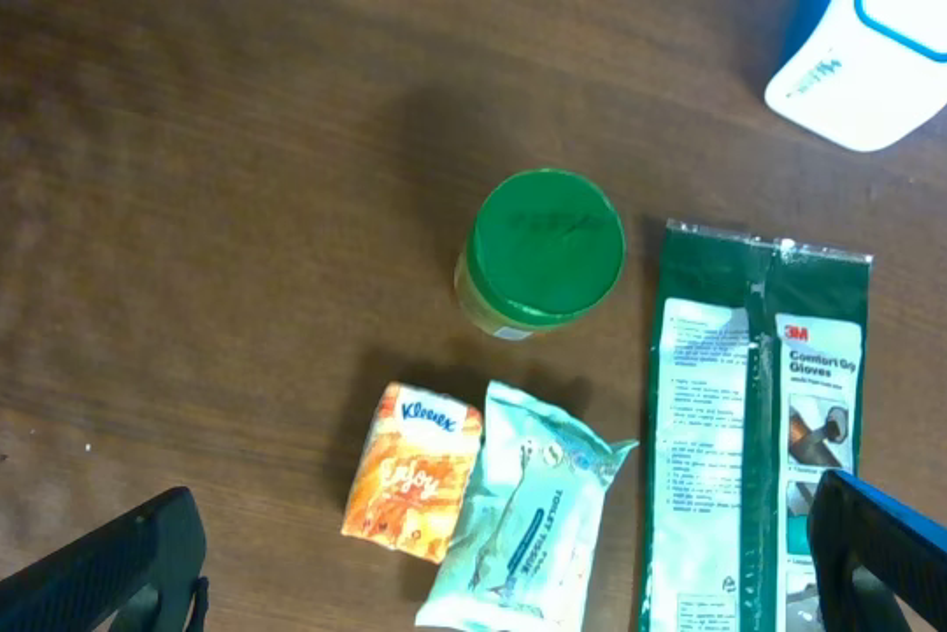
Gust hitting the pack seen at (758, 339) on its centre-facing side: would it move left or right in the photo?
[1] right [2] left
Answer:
1
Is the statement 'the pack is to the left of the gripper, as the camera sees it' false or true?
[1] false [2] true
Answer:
1
